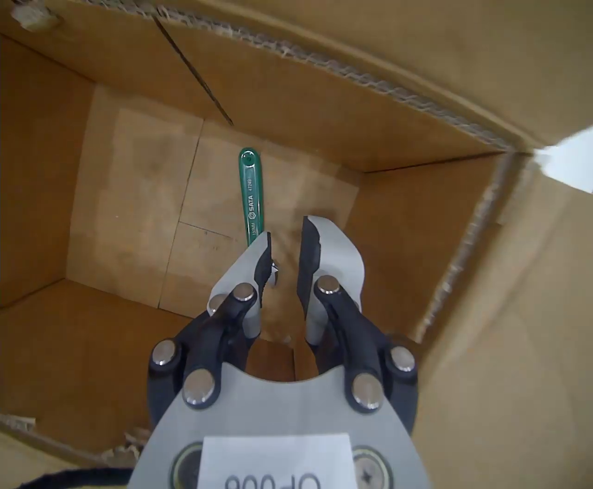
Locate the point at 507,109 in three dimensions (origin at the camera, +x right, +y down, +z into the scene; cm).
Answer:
(8.0, -4.6, 7.3)

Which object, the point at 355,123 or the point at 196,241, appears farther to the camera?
the point at 196,241

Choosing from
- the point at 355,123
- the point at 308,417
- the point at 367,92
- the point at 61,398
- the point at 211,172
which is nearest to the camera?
the point at 308,417

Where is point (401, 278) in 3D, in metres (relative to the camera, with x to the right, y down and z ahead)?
(0.069, 0.027, 0.136)

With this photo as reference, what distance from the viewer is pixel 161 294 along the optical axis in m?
0.260

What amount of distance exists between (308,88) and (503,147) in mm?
86

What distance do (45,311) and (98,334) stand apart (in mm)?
60

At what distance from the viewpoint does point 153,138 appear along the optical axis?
0.223 metres

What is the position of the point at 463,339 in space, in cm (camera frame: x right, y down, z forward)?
(7.7, 4.6, 9.4)

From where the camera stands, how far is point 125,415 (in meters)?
0.148

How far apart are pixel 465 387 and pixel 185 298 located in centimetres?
26.4

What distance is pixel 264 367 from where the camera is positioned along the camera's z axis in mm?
239

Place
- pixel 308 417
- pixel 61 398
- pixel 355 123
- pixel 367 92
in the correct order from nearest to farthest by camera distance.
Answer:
pixel 308 417 < pixel 367 92 < pixel 355 123 < pixel 61 398

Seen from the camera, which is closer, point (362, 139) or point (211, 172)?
point (362, 139)

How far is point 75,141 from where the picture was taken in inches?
8.41

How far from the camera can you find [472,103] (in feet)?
0.242

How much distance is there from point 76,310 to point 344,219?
11.67 inches

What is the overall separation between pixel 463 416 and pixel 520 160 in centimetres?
12.1

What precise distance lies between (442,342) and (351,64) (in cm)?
12.1

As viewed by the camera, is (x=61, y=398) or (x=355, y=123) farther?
(x=61, y=398)

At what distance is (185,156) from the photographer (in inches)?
8.99

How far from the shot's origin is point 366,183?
0.730ft

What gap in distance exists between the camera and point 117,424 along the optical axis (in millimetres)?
140
